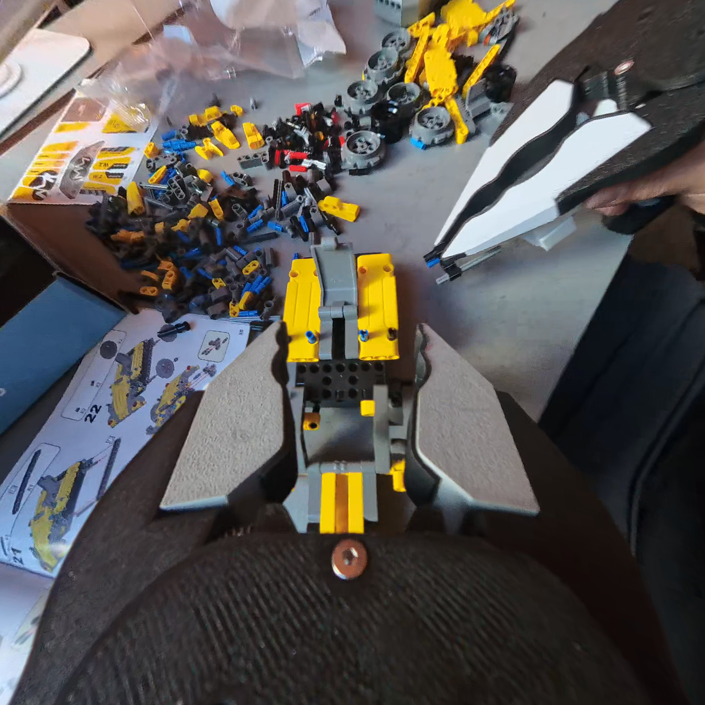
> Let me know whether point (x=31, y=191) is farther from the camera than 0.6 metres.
no
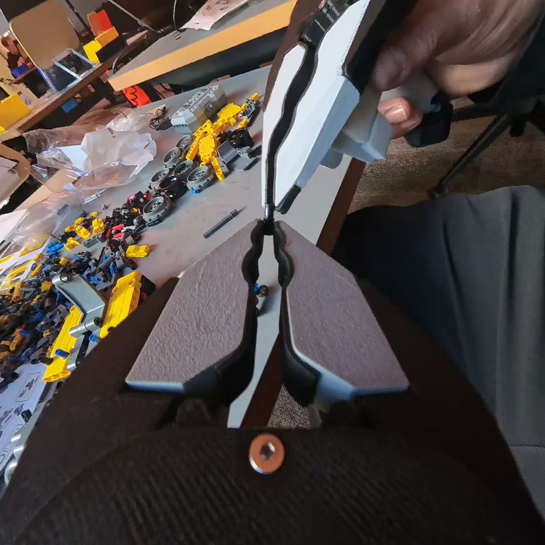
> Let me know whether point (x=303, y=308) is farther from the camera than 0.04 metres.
yes
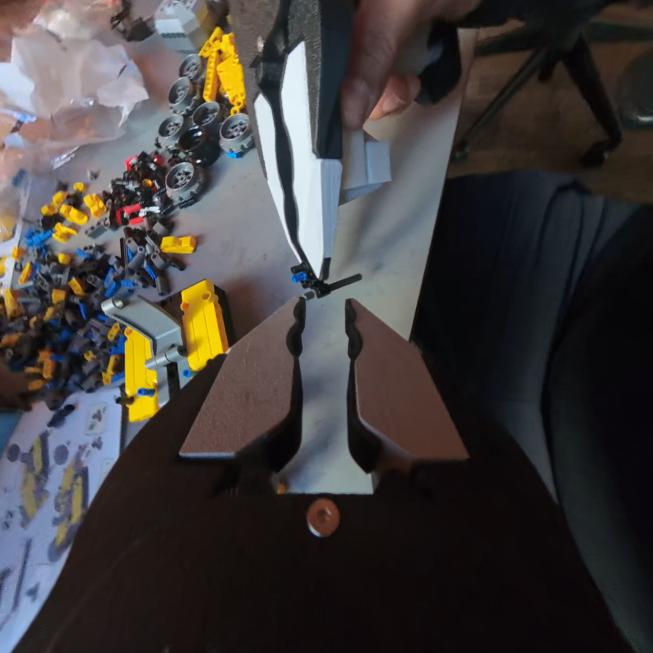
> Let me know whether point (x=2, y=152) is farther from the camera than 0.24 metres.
yes
